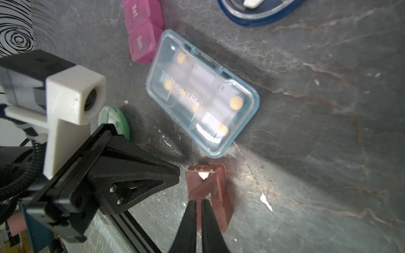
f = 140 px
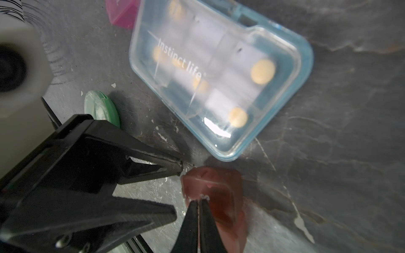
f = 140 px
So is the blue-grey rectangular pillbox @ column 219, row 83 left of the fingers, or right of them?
right
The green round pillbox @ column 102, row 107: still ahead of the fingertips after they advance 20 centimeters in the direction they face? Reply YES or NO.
NO.
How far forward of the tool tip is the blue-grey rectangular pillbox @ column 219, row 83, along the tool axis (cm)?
3.0
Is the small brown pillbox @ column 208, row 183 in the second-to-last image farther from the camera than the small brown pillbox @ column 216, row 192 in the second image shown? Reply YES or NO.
YES.
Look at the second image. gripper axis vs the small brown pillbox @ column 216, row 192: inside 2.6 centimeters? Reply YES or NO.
YES.
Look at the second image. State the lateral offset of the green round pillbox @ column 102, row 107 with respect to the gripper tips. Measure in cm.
left 11.6
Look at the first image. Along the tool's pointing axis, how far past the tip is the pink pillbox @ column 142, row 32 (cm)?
11.3
